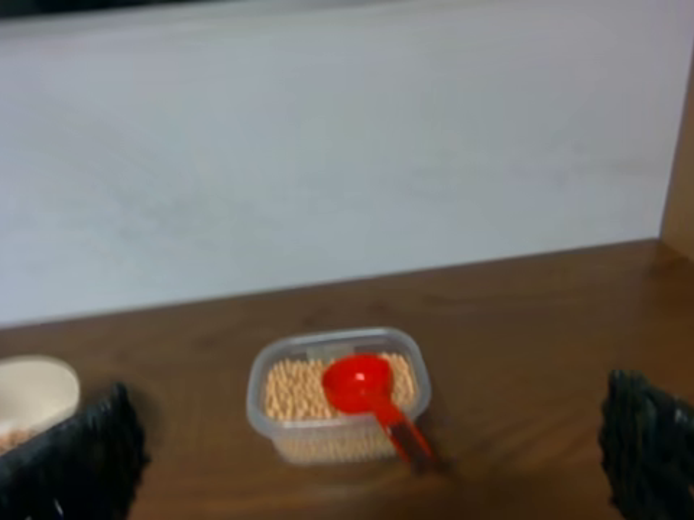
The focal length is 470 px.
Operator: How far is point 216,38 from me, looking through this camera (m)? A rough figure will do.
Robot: about 0.53m
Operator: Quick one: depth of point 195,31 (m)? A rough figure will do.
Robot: about 0.53m
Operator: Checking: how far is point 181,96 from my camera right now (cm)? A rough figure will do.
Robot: about 56cm
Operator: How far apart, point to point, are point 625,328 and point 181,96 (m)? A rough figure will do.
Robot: about 0.59m
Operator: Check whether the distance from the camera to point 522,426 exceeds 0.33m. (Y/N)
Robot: Y
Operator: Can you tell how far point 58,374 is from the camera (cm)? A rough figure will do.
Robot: about 41cm
